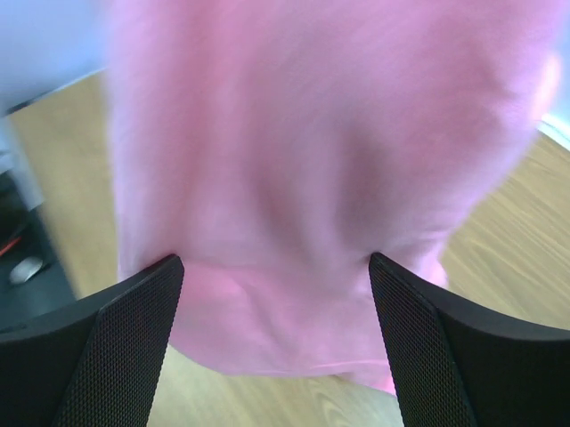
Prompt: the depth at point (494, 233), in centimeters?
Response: 47.6 centimeters

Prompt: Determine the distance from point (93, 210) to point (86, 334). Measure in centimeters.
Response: 50.4 centimeters

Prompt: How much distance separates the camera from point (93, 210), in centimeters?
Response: 52.1 centimeters

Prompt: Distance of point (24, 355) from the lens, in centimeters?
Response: 6.2 centimeters

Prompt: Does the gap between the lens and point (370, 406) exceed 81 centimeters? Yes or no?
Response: no

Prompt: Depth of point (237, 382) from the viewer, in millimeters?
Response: 411 millimeters

